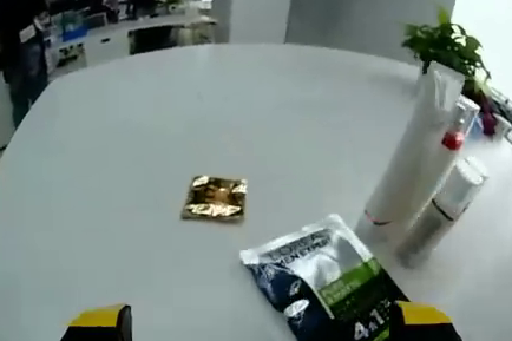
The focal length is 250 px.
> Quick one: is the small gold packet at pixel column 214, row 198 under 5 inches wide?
Yes.
